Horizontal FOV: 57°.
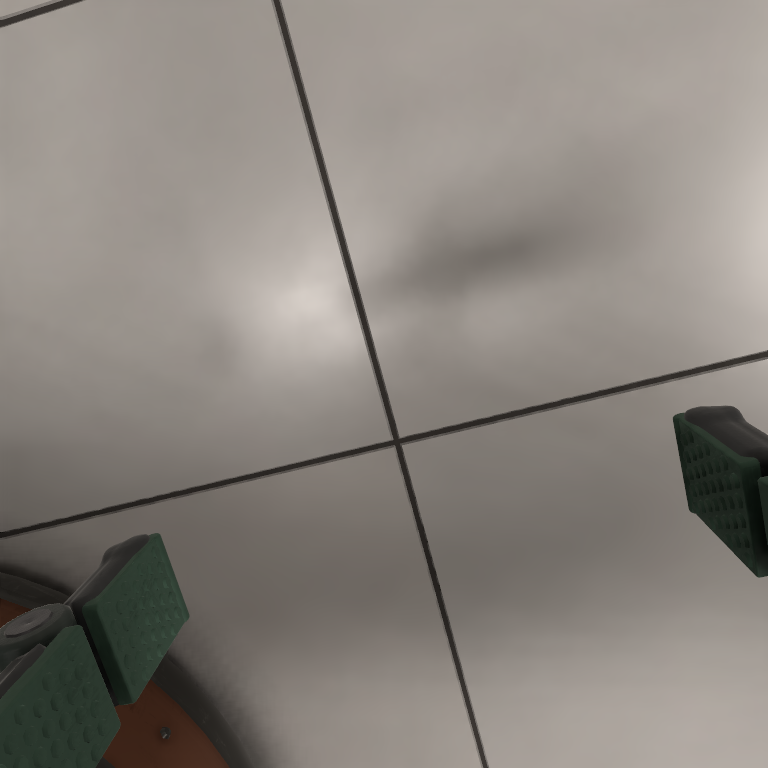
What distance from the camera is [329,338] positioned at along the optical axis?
19.04 inches

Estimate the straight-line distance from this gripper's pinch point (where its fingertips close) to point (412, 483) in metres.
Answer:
0.340

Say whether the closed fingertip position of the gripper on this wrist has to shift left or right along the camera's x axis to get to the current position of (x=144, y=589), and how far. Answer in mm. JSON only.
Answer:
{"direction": "left", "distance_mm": 63}

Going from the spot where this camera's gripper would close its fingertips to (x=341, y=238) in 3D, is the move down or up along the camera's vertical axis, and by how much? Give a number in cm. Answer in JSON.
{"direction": "up", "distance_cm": 13.1}

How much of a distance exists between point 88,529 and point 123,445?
0.241 feet

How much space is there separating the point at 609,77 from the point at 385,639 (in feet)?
1.369

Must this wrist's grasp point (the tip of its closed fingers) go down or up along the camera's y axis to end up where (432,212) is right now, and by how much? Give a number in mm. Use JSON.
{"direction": "up", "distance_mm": 146}

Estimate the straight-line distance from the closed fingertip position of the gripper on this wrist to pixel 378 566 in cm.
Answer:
36.8

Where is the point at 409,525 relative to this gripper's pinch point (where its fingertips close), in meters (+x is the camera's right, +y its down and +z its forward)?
(0.011, 0.068, 0.345)

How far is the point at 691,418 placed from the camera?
155 mm

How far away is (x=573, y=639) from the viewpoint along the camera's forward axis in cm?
52.5

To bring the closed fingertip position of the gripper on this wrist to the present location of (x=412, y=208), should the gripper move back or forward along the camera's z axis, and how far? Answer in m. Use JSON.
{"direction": "forward", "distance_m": 0.294}

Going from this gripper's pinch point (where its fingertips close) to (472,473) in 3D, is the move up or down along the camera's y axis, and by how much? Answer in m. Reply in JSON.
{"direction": "down", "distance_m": 0.029}

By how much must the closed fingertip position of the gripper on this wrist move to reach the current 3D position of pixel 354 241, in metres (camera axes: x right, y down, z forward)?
(-0.027, -0.129, 0.301)

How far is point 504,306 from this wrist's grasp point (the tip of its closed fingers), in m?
0.326

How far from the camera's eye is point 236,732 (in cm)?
56.0

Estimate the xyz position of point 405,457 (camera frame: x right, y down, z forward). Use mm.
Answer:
(15, 52, 500)

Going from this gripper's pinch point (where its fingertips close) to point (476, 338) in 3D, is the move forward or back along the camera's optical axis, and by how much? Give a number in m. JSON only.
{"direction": "forward", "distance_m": 0.311}

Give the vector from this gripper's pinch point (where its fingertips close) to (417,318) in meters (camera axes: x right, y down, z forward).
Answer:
(0.015, -0.079, 0.311)

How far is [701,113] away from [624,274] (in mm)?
107
